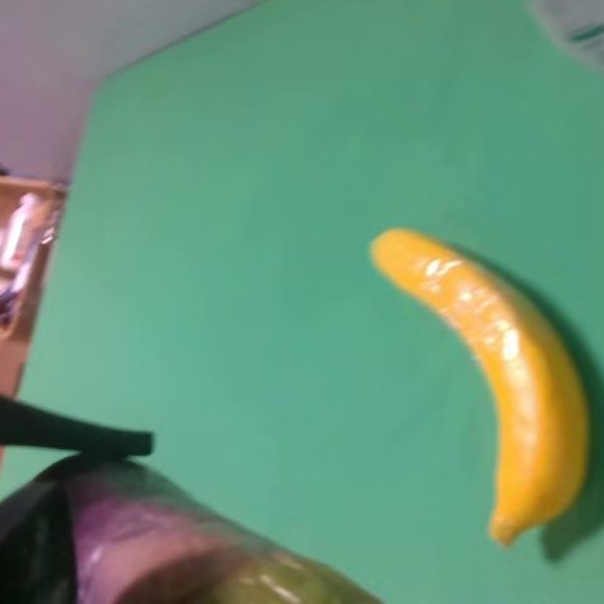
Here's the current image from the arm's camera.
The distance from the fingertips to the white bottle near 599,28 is 30.5 centimeters.
